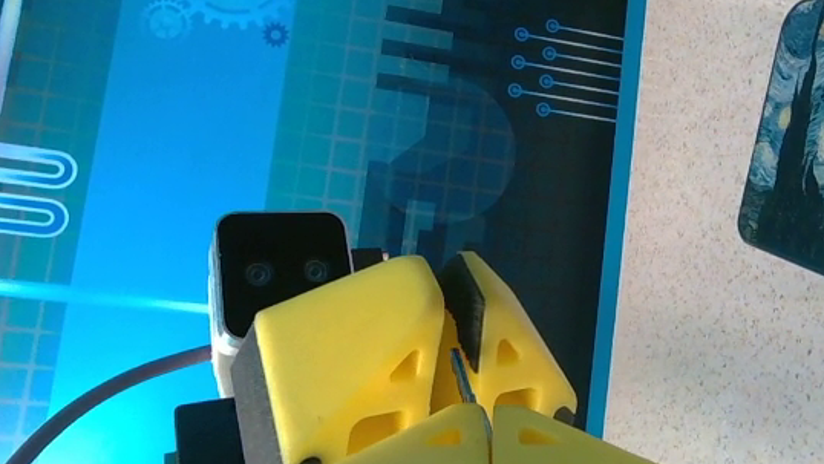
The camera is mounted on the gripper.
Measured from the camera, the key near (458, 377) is 11.8 centimeters away.
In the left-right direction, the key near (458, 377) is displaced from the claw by 0.6 centimeters to the left.
